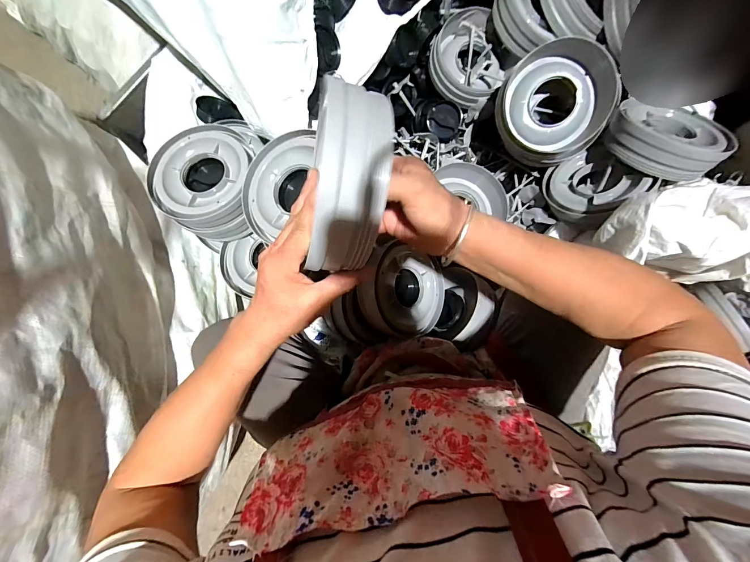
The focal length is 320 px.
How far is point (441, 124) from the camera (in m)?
0.603
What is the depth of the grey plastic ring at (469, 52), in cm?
59.3
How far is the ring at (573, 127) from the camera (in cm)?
51.6
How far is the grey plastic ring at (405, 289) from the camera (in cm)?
52.7
